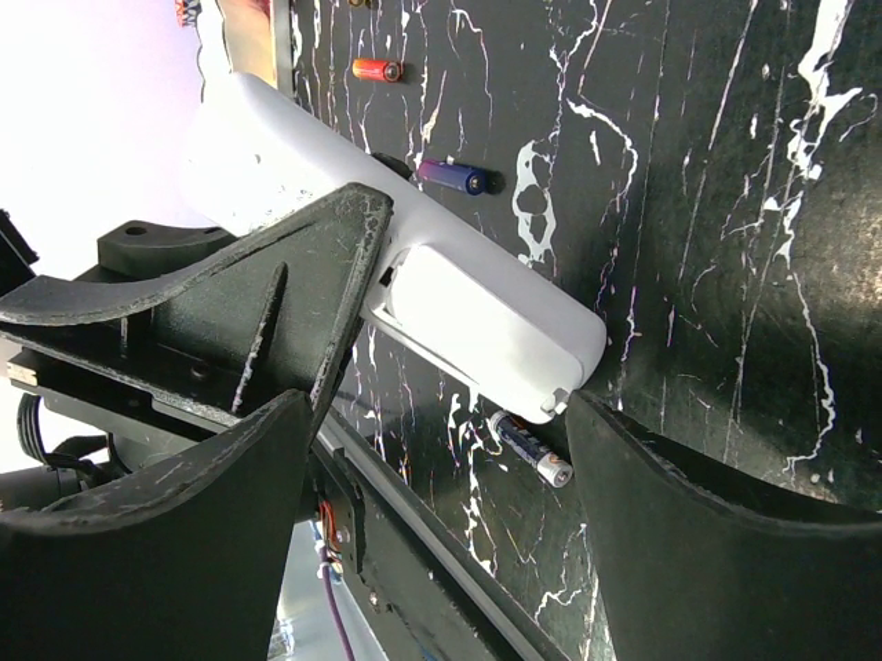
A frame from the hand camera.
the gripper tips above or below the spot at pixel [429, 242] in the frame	below
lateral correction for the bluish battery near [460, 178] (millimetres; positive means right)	8
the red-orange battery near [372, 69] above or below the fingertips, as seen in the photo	above
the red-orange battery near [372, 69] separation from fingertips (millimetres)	212
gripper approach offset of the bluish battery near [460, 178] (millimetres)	114
